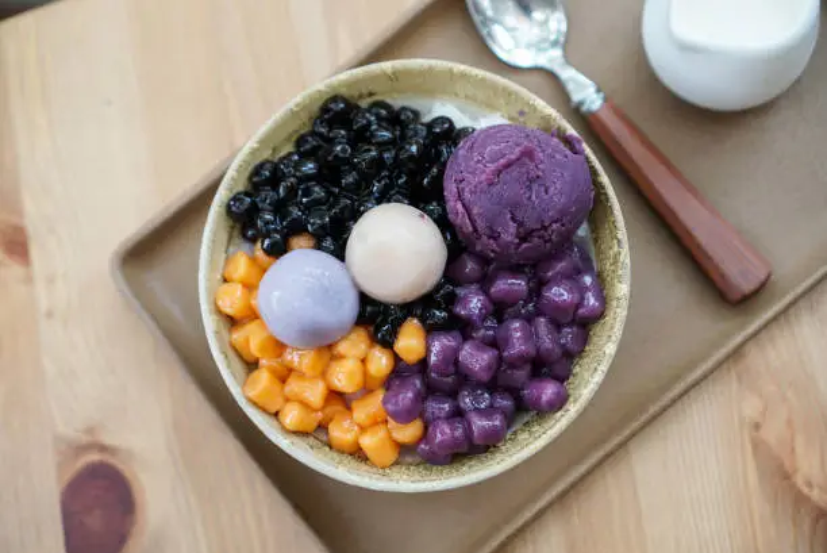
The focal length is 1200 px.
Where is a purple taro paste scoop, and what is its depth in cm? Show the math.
Position in the image: (518, 192)
Endpoints: (445, 195), (593, 191)
Size in the image = sqrt((593 - 445)^2 + (195 - 191)^2) = 148 px
Real size: about 5.4 cm
Depth = focal length * real size / size in the image = 1200 * 5.4 / 148 = 43.8 cm
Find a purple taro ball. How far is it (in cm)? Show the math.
Position in the image: (591, 299)
Endpoints: (589, 322), (592, 273)
Size in the image = sqrt((592 - 589)^2 + (322 - 273)^2) = 49 px
Real size: about 1.8 cm
Depth = focal length * real size / size in the image = 1200 * 1.8 / 49 = 44.1 cm
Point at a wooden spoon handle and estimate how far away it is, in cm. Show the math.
Position in the image: (684, 208)
Endpoints: (597, 111), (757, 290)
Size in the image = sqrt((757 - 597)^2 + (290 - 111)^2) = 240 px
Real size: about 9.3 cm
Depth = focal length * real size / size in the image = 1200 * 9.3 / 240 = 46.5 cm
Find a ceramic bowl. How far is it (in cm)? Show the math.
Position in the image: (474, 96)
Endpoints: (365, 68), (474, 482)
Size in the image = sqrt((474 - 365)^2 + (482 - 68)^2) = 428 px
Real size: about 16.0 cm
Depth = focal length * real size / size in the image = 1200 * 16.0 / 428 = 44.9 cm
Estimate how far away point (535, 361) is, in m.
0.441
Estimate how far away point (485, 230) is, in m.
0.438
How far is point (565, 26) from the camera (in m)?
0.497
